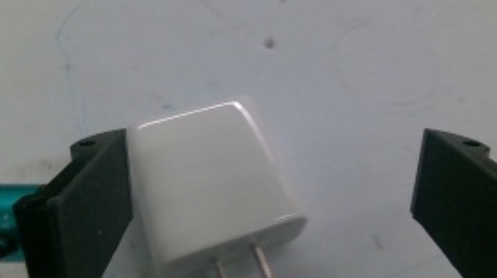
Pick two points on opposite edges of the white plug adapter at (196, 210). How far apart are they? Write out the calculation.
Physical size ~ 4.5 cm
Edge pixels: (145, 227), (288, 182)
Size in the image = sqrt((288 - 145)**2 + (227 - 182)**2) = 150 px
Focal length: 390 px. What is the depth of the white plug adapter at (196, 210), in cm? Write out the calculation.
Distance from the camera = focal length * physical size / size in the image = 390 * 4.5 / 150 = 11.7 cm
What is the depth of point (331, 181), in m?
0.150
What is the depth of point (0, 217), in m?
0.076
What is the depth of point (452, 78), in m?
0.179
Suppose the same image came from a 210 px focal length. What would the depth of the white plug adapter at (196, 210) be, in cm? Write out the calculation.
Distance from the camera = focal length * physical size / size in the image = 210 * 4.5 / 150 = 6.3 cm
